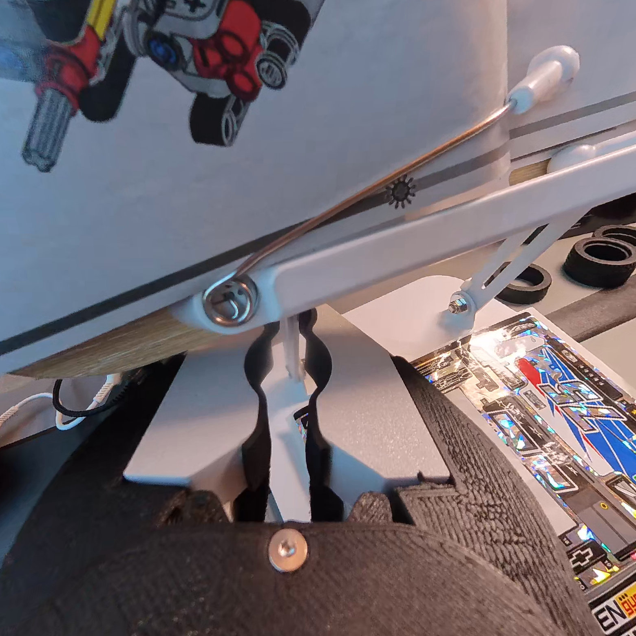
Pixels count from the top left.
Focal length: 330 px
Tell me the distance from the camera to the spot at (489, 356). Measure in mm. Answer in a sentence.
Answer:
I'd estimate 246 mm.
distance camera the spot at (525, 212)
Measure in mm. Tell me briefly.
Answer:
Close to 77 mm.
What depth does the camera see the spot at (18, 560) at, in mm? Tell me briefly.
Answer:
About 47 mm from the camera.
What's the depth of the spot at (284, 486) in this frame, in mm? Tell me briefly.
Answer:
Somewhere near 192 mm.
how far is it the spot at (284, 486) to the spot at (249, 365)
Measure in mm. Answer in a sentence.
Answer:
My estimate is 132 mm.
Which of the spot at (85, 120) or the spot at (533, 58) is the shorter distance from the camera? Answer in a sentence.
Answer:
The spot at (85, 120) is nearer the lens.
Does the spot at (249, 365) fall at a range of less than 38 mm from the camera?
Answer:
no
